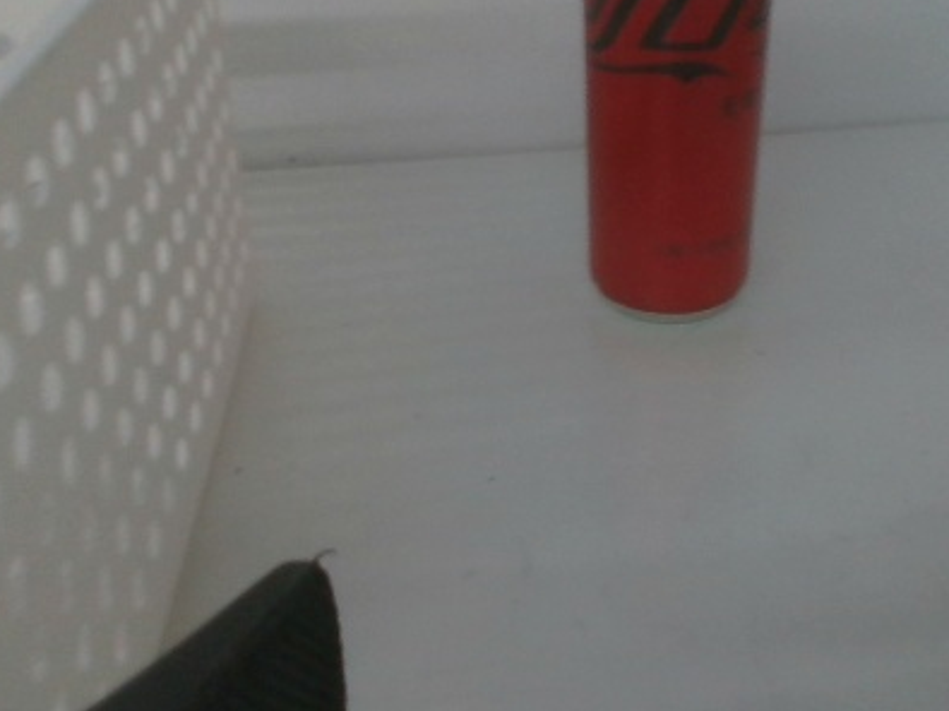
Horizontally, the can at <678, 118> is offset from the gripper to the right.
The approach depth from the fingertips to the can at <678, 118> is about 0.220 meters.
